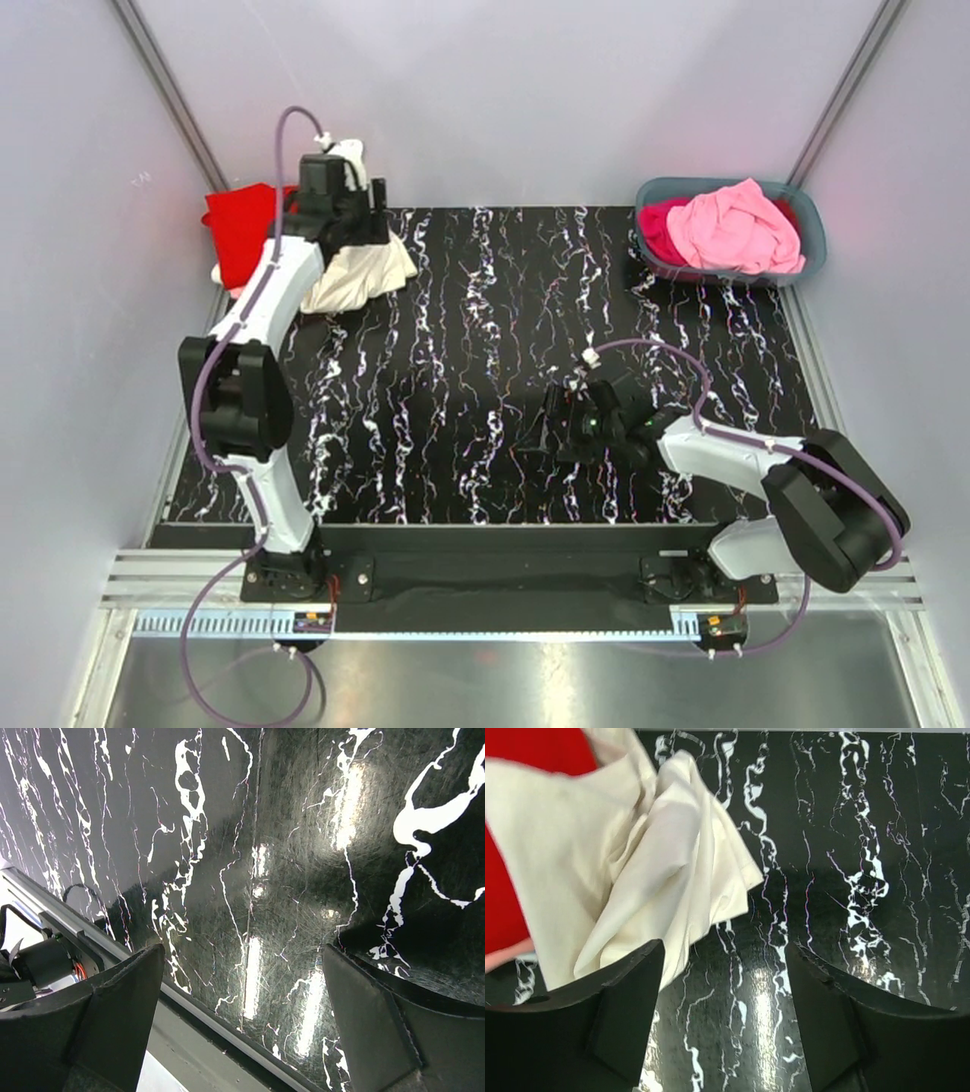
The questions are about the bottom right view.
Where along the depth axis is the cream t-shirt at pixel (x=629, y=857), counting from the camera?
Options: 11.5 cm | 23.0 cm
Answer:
23.0 cm
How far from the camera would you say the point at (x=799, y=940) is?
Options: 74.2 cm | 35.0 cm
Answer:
35.0 cm
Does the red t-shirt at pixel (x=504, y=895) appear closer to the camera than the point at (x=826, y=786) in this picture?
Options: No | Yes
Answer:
Yes
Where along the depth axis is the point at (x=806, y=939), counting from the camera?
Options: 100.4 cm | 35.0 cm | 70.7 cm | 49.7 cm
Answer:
35.0 cm
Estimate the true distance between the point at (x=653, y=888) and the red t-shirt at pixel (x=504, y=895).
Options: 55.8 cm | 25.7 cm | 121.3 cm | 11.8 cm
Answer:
11.8 cm
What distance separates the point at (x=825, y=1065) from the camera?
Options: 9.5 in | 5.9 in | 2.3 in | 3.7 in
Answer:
3.7 in
